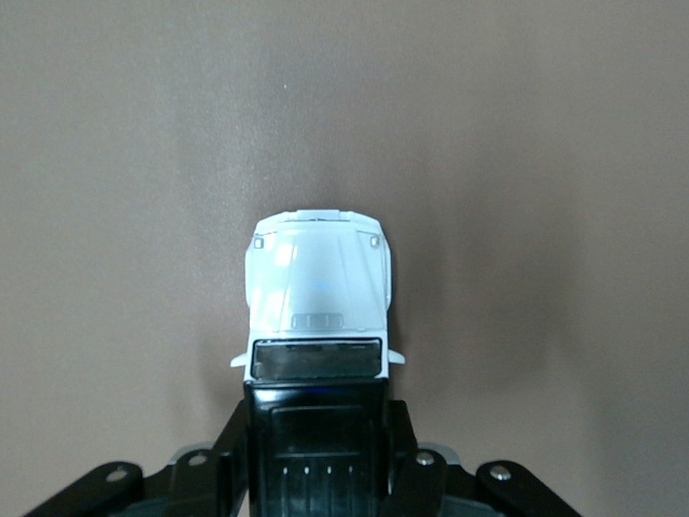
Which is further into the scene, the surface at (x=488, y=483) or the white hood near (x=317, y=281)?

I think the white hood near (x=317, y=281).

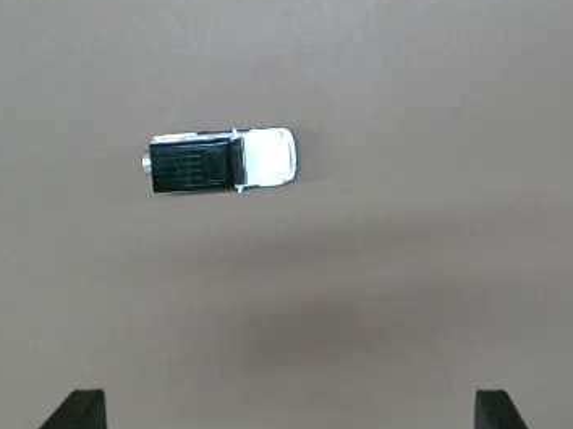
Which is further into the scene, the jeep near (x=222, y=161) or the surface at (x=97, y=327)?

I think the surface at (x=97, y=327).

